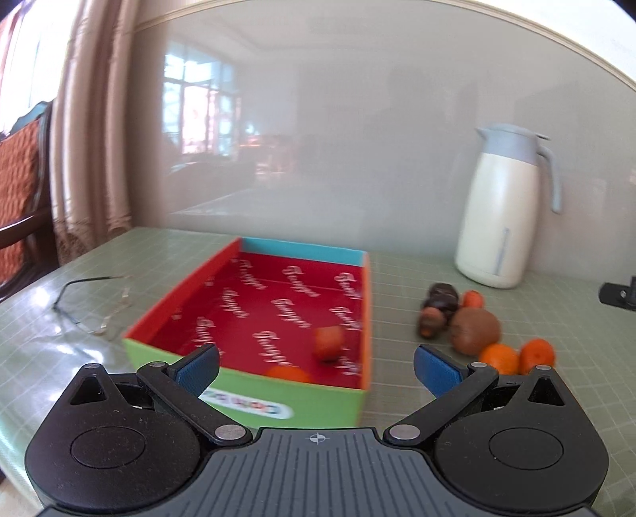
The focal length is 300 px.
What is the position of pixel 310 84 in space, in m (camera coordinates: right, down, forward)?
(-0.014, -0.353, 0.470)

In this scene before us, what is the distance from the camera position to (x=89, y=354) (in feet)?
0.704

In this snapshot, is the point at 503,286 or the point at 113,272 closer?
the point at 113,272

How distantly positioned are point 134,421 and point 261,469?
0.115 feet

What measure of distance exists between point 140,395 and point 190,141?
613 millimetres

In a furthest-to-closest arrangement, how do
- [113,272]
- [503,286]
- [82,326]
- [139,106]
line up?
[139,106], [503,286], [113,272], [82,326]

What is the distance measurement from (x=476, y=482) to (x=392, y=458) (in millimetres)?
19

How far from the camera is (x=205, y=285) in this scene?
29.0 cm

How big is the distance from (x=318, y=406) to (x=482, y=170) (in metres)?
0.421

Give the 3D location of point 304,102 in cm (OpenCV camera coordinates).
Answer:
(-2.5, -32.1, 48.6)

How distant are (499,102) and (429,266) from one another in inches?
13.77

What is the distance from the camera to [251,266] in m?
0.383

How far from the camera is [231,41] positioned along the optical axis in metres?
0.450

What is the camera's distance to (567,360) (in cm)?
24.8

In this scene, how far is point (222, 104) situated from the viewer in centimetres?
51.0

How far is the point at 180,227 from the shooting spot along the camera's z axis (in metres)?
0.632

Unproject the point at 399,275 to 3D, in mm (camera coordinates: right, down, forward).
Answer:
(124, 1, 440)

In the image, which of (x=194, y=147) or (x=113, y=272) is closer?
(x=113, y=272)

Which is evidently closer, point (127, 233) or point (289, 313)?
point (289, 313)

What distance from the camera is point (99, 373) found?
74mm

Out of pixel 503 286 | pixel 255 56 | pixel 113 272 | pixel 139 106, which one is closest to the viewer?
pixel 113 272

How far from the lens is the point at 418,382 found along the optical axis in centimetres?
23.6

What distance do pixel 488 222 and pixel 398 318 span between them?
0.720 feet
